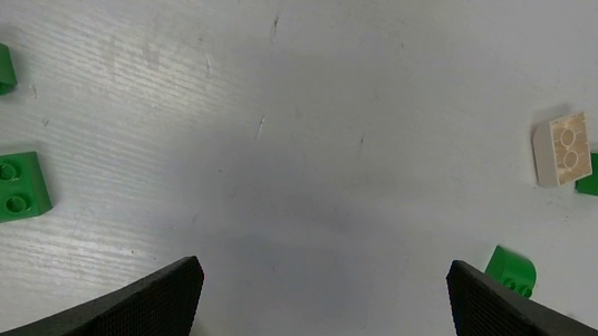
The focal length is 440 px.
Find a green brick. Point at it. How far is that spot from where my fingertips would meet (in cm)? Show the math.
Where the fingertips would meet: pixel (322, 265), depth ≈ 14.9 cm
Green brick: pixel (15, 188), depth ≈ 21.1 cm
Ahead = object depth − fingertip depth = 21.1 − 14.9 = 6.2 cm
Right of the fingertips ≈ -15.3 cm
Down from the fingertips ≈ -3.0 cm
Total distance = √(ahead² + right² + down²) = √(6.2² + (-15.3)² + (-3.0)²) = 16.8 cm
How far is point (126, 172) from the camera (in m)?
0.24
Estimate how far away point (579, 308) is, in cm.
36.3
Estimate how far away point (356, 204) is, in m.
0.28
